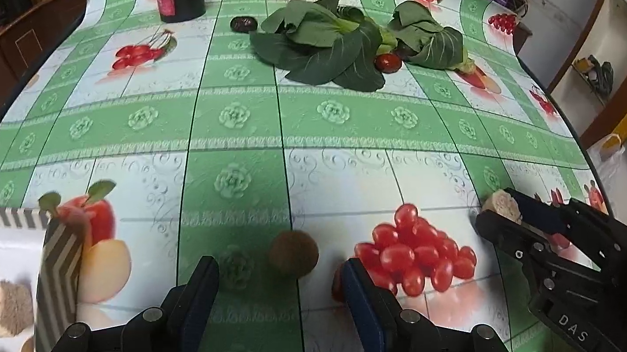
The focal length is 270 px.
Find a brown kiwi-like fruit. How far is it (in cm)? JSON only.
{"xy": [293, 254], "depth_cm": 11.4}
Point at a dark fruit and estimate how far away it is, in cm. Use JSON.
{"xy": [243, 23], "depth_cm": 22.4}
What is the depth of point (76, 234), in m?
0.13
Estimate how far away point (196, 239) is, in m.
0.13
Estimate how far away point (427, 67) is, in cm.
23.1
